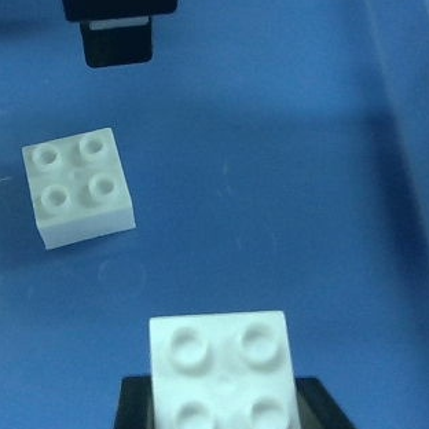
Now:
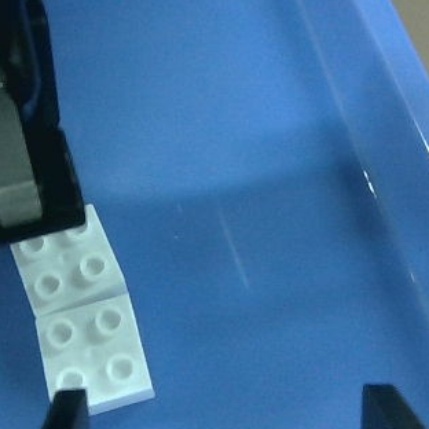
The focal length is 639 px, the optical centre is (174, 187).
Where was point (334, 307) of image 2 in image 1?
[350, 285]
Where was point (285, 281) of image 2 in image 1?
[302, 251]
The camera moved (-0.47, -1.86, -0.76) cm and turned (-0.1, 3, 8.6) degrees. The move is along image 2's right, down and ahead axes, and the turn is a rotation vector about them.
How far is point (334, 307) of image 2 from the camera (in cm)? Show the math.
Match in image 1: (350, 285)
Lens distortion: small
With the camera's turn undone = (350, 285) rotated by (0.1, -3, -8.6) degrees = (327, 258)
Shift in y = 258 − 307 = -49 px
Pixels from centre = 258 − 187 = 71 px
Depth = (focal length × move down − pixels from centre × move ahead) / shift = (639 × (-1.86) − 71 × (-0.76)) / (-49) = (-1188.54 − (-53.96)) / (-49) = -1134.58 / (-49) = 23.2 cm
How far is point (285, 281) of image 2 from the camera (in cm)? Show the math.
Match in image 1: (302, 251)
Lens distortion: small
With the camera's turn undone = (302, 251) rotated by (0.1, -3, -8.6) degrees = (276, 232)
Shift in y = 232 − 281 = -49 px
Pixels from centre = 232 − 187 = 45 px
Depth = (focal length × move down − pixels from centre × move ahead) / shift = (639 × (-1.86) − 45 × (-0.76)) / (-49) = (-1188.54 − (-34.2)) / (-49) = -1154.34 / (-49) = 23.6 cm
